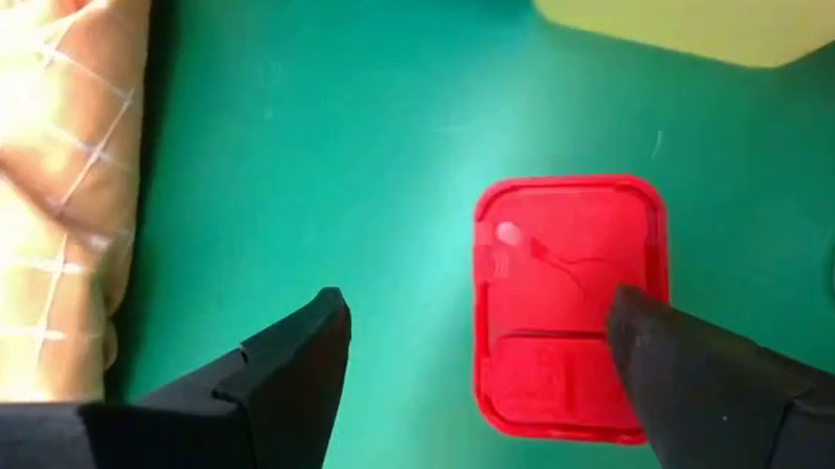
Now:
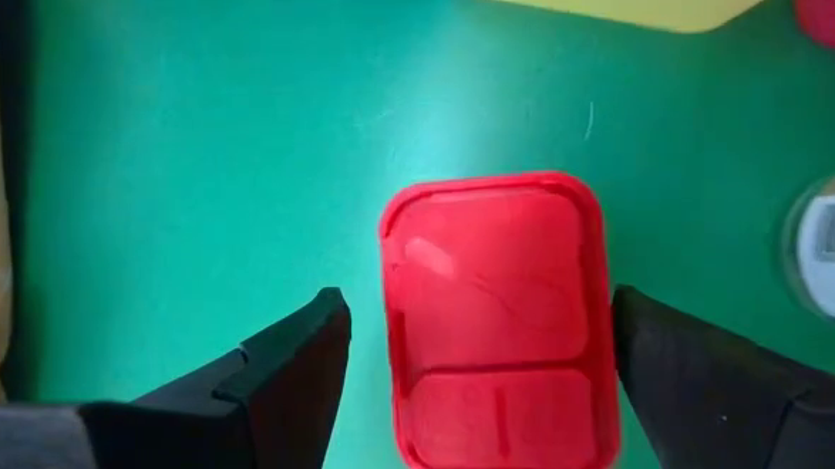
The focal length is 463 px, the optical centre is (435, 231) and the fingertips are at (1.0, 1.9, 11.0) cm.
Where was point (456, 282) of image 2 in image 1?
[537, 262]
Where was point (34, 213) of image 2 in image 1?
[158, 187]
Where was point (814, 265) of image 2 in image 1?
out of view
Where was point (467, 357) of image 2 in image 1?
[543, 325]
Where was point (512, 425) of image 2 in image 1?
[580, 386]
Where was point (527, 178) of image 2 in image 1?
[603, 179]
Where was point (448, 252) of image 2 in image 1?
[532, 236]
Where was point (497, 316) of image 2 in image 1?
[571, 292]
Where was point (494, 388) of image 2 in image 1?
[565, 353]
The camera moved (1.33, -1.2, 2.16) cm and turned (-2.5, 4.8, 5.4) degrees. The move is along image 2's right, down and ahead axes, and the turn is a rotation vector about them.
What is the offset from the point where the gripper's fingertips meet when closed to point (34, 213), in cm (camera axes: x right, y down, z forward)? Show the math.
Same point in image 1: (158, 187)
Lens distortion: small
With the camera's turn undone = (158, 187) rotated by (2.5, -4.8, -5.4) degrees = (97, 193)
Disparity in x = 97 − 34 = 63 px
Pixels from centre = 97 − 435 = -338 px
Depth = (focal length × move right − pixels from centre × move ahead) ÷ disparity = (463 × 1.33 − (-338) × 2.16) ÷ 63 = (615.79 − (-730.08)) ÷ 63 = 1345.87 ÷ 63 = 21.4 cm
Right of the camera ≈ -18.8 cm
Down from the camera ≈ -0.8 cm
From the fingertips = (right, down, depth) − fingertips = (-18.8, -0.8, 21.4) − (1.0, 1.9, 11.0) = (-19.8, -2.7, 10.4) cm
Would closing now pinch that exact spot? no
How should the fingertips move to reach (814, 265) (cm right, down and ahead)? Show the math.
Same point in image 1: out of view, so can't triangulate
Depth by eye ≈ 14.6 cm
Right of the camera ≈ 12.1 cm
Down from the camera ≈ 1.1 cm
From the fingertips = (right, down, depth) − fingertips = (12.1, 1.1, 14.6) − (1.0, 1.9, 11.0) = (11.1, -0.8, 3.6) cm
Would closing now pinch that exact spot? no
